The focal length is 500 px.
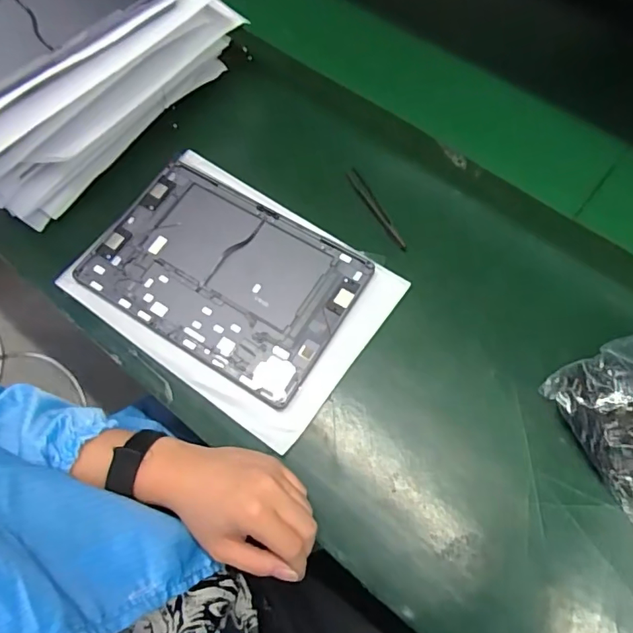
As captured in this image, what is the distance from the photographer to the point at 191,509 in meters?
0.380

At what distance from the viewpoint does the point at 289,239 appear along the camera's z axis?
19.96 inches

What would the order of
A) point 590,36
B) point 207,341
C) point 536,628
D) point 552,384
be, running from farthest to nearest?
point 590,36 > point 207,341 > point 552,384 > point 536,628

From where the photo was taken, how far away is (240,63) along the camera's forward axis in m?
0.593

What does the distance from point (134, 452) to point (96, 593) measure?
10.4 cm

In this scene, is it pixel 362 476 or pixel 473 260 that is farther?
pixel 473 260

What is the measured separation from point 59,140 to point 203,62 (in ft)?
0.600

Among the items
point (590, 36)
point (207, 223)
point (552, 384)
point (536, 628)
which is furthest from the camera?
point (590, 36)

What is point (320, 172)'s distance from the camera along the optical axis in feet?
1.872

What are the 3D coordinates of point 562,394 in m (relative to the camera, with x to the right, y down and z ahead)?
(0.208, 0.066, 0.421)

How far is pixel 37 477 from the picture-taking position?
31.6 cm

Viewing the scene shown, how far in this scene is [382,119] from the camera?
0.571 metres

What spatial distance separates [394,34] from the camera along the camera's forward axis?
25.16 inches

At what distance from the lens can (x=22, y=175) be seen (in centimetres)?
48.9

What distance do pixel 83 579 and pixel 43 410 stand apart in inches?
6.43

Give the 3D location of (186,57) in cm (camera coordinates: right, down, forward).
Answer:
(-13.3, -26.6, 51.2)

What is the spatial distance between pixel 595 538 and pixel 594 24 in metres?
0.655

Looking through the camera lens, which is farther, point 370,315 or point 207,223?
point 207,223

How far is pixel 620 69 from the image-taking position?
0.684m

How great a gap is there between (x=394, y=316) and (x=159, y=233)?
25.5 centimetres

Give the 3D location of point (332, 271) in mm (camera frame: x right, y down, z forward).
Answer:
(15, -44, 491)

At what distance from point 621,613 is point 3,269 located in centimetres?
141.2

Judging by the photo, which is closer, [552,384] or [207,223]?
[552,384]
